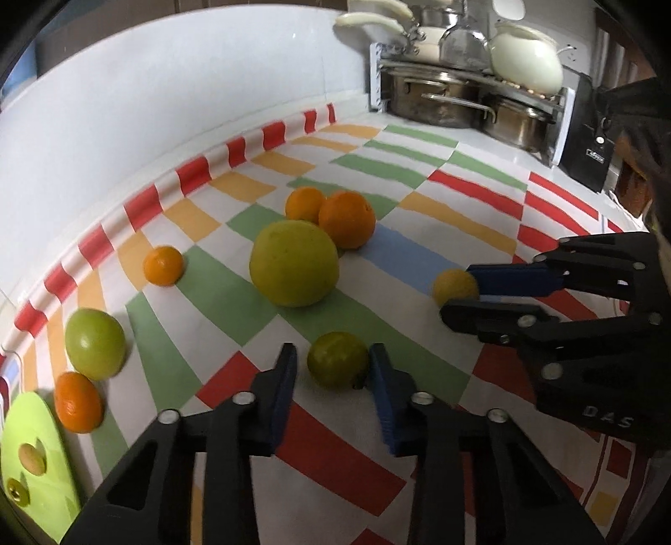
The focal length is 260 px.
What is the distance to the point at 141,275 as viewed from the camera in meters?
0.186

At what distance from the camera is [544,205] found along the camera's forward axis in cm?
22.0

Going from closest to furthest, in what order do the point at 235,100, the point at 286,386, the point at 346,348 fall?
the point at 286,386, the point at 346,348, the point at 235,100

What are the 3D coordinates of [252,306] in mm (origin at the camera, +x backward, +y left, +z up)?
(-156, 50, -13)

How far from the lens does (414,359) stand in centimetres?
12.7

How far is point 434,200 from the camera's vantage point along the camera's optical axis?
22.1 cm

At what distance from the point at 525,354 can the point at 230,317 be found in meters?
0.157

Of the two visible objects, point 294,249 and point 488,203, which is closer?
point 294,249

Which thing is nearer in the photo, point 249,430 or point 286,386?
point 249,430

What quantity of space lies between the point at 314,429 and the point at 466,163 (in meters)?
0.335

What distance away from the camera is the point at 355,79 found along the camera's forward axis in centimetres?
41.3

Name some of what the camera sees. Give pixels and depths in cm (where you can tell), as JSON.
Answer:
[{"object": "large yellow-green fruit", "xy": [293, 263], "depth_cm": 12.6}, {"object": "black appliance", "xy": [587, 138]}, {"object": "small green citrus", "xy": [337, 359], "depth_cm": 10.7}, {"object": "small mandarin", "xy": [164, 266], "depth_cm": 16.1}, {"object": "lime-green board", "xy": [42, 502]}, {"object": "green fruit", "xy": [95, 344]}]

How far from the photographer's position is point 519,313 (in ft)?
0.282

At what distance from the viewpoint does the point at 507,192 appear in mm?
234

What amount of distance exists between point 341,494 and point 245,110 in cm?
41.9

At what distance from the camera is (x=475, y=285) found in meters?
0.125

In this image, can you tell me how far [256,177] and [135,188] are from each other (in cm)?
15.3

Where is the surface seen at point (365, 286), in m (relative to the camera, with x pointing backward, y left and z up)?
(-0.161, -0.021, -0.001)
